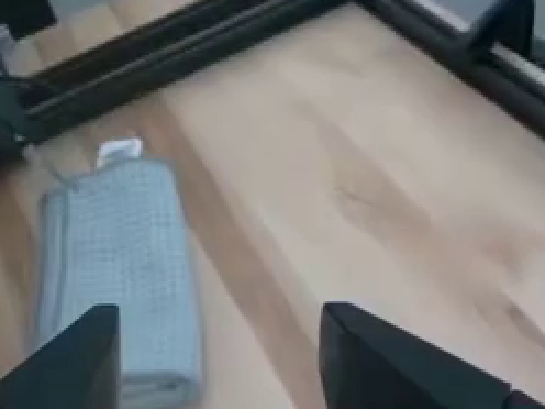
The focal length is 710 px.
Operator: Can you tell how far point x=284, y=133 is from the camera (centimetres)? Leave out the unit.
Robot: 54.2
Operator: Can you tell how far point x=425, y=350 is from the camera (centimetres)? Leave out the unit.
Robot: 9.2
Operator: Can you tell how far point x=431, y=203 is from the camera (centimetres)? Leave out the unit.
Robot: 47.2
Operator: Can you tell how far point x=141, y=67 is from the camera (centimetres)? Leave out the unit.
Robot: 60.4
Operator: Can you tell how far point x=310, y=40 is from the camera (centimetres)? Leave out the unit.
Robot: 61.7
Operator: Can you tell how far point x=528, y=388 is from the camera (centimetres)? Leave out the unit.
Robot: 38.0
